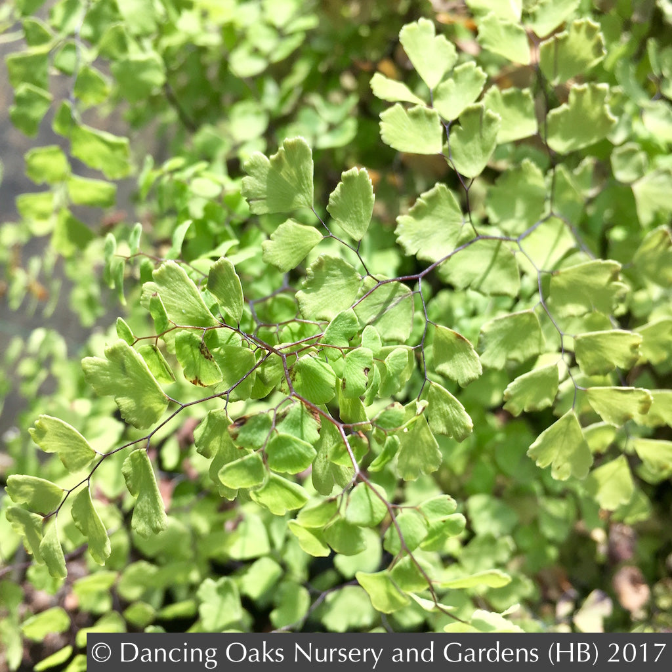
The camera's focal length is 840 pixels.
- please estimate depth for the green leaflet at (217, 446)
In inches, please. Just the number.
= 5.7
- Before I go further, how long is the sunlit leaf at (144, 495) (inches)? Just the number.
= 0.6
